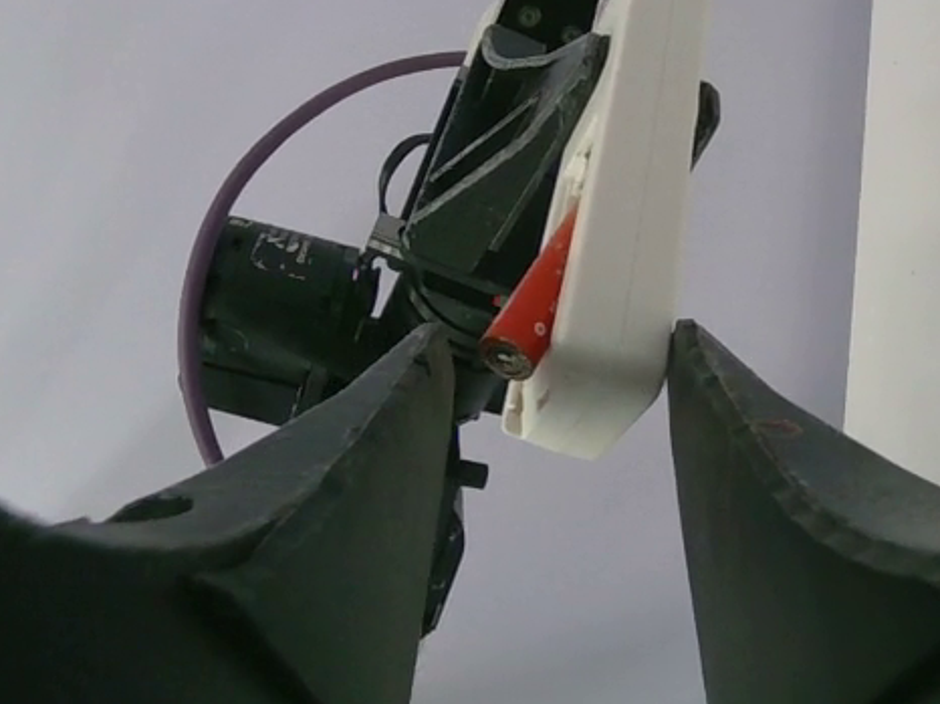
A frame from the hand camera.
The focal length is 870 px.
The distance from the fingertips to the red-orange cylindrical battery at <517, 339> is 0.9cm.
